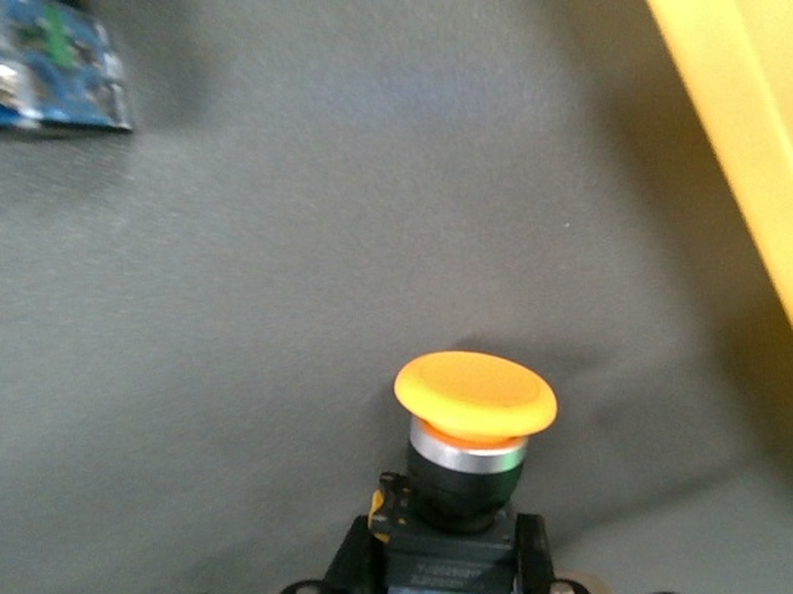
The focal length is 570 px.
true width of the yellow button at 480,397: 3.8 cm
